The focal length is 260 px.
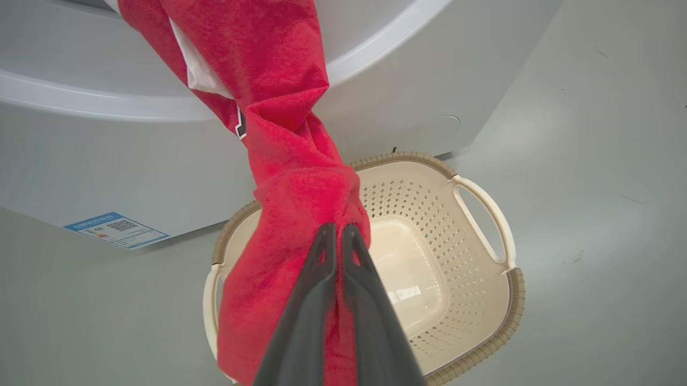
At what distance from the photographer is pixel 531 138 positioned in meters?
0.492

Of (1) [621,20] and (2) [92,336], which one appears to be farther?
(1) [621,20]

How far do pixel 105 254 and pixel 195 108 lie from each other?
362 mm

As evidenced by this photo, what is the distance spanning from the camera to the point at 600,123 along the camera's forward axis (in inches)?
20.11

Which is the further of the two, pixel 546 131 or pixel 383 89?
pixel 546 131

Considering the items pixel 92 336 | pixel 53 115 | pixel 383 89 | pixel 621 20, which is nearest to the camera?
pixel 53 115

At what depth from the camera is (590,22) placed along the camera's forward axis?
672 mm

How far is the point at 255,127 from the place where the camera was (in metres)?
0.148

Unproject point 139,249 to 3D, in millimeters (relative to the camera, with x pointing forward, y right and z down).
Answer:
(417, -329, 97)

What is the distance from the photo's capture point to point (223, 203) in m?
0.359

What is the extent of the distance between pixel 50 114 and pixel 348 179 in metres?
0.226

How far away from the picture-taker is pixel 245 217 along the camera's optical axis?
288mm

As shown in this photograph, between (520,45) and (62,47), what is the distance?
39.2 centimetres

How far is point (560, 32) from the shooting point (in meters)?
0.652

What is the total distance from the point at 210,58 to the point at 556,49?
0.814 metres

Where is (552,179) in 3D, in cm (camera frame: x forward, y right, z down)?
(45.0, 36.8, -1.7)

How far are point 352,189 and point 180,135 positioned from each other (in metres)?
0.194

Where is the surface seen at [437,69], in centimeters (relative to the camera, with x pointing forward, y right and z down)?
(26.2, 9.6, -12.1)

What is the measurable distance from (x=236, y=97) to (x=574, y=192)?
54.3cm

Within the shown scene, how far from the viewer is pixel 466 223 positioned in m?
0.281

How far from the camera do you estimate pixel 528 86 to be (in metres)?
0.561

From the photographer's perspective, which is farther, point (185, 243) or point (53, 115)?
point (185, 243)

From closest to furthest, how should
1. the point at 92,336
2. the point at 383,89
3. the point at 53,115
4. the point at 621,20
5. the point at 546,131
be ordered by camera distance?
the point at 53,115
the point at 383,89
the point at 92,336
the point at 546,131
the point at 621,20
